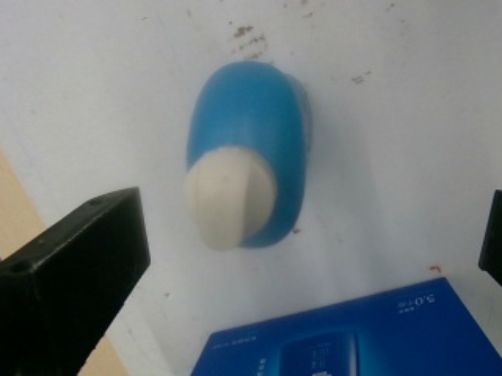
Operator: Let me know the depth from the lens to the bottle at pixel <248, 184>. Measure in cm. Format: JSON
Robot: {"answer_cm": 11.4}
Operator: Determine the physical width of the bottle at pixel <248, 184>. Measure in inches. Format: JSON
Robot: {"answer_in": 2.0}
